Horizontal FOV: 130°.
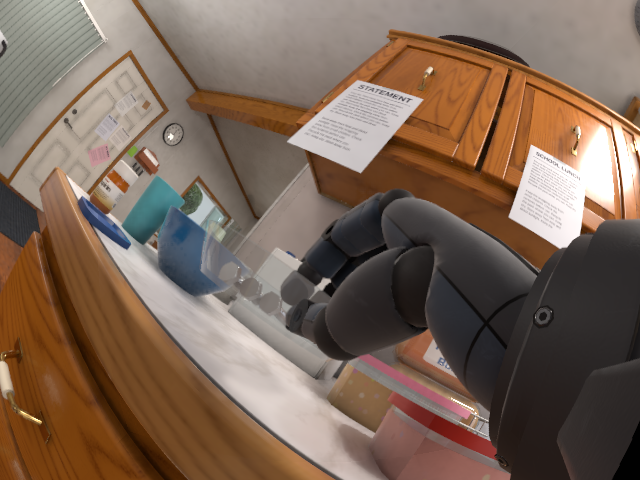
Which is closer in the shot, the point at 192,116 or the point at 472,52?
the point at 472,52

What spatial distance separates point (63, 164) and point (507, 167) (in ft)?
12.694

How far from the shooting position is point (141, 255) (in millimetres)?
306

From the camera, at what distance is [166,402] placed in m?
0.109

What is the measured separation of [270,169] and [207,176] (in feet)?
3.865

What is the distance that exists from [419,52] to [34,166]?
3.715 meters

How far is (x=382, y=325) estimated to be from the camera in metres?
0.075

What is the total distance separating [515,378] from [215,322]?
0.308 metres

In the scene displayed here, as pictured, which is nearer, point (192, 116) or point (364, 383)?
point (364, 383)

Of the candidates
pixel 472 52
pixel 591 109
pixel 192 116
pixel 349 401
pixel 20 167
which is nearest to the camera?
pixel 349 401

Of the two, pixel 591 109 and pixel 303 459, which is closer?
pixel 303 459

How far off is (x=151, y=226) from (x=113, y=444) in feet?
1.125

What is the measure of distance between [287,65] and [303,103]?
0.465 m

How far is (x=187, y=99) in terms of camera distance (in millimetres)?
3289

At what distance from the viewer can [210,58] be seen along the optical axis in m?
2.539

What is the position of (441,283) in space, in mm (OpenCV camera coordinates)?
(28, 10, 60)

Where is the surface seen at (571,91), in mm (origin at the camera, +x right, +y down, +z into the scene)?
(829, -489, 575)

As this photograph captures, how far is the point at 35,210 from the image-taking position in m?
2.034

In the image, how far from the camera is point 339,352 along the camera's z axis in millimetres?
93

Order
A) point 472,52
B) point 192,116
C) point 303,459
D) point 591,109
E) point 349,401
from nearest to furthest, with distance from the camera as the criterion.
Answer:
1. point 303,459
2. point 349,401
3. point 591,109
4. point 472,52
5. point 192,116

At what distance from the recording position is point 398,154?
0.570 m

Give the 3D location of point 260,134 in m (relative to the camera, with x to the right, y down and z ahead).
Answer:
(-0.770, -1.366, 3.437)

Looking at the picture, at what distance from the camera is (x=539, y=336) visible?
0.034 meters
